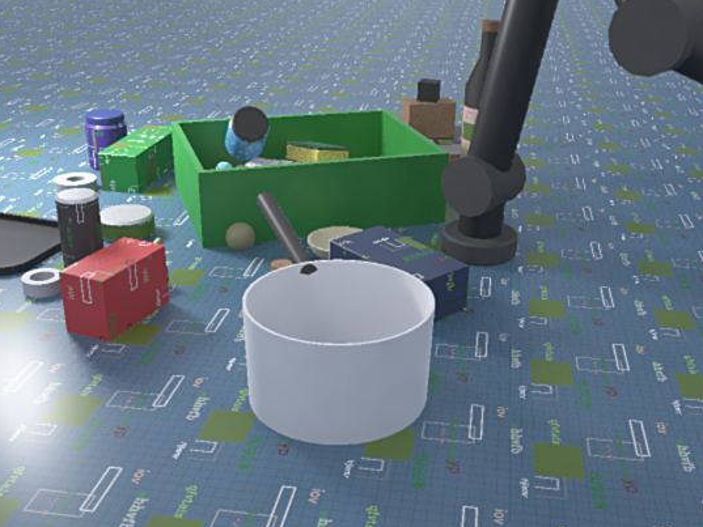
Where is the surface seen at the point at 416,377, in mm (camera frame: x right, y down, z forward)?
(67, 116, 868)

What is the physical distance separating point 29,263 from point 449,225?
61.2 centimetres

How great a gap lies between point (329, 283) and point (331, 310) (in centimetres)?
3.6

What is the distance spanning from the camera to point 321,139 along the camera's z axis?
5.259 feet

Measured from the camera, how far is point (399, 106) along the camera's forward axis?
215.7 centimetres

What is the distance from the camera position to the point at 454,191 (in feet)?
4.072

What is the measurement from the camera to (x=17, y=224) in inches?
54.15

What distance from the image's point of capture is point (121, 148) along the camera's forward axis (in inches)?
60.44

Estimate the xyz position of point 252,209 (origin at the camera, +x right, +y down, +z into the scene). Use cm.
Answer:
(-15.1, -8.1, 130.3)

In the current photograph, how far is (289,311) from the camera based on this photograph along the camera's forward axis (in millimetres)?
987

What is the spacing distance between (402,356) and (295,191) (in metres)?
0.536

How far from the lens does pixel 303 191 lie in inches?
51.86

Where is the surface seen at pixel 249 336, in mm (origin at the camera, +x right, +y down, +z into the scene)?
(-102, 74, 865)

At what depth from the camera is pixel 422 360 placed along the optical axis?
0.869m

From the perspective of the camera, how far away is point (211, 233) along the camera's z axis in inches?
51.11

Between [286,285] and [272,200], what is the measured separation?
6.30 inches
